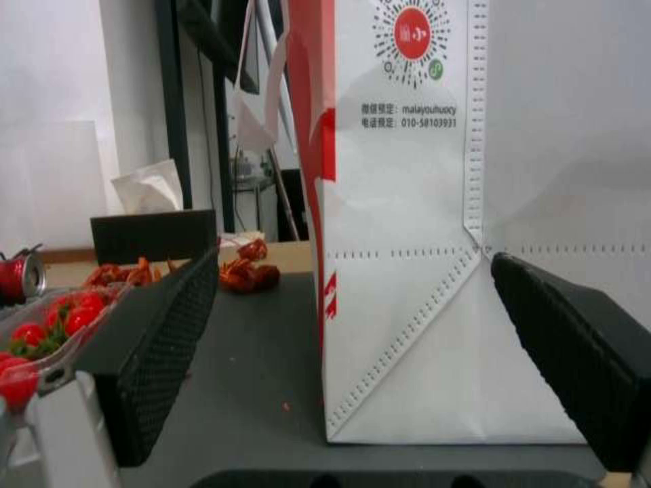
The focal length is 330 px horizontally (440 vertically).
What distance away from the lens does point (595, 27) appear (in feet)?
0.60

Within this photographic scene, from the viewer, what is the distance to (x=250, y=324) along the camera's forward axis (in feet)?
1.32

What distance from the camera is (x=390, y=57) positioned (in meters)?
0.19

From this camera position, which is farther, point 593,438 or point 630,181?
point 630,181

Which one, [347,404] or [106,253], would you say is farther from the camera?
[106,253]

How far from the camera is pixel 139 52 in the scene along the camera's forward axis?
0.87 meters

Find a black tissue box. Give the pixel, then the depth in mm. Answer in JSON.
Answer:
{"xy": [152, 233], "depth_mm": 688}

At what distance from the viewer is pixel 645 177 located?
0.19 metres

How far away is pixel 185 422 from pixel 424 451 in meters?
0.18

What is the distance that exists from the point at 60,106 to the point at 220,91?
583 millimetres

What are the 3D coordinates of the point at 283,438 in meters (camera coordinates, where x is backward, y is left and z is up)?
(-0.235, 0.031, -0.108)

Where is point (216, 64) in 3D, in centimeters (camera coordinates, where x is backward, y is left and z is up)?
(-113.3, 37.8, 46.0)

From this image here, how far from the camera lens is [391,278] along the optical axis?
0.676 ft

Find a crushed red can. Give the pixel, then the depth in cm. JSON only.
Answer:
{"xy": [17, 274], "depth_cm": 49.0}

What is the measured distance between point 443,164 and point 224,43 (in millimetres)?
952

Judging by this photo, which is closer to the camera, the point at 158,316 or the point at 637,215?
the point at 158,316

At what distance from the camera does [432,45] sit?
0.19m

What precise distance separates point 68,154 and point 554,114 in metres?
0.88

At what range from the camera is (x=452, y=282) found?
0.21m
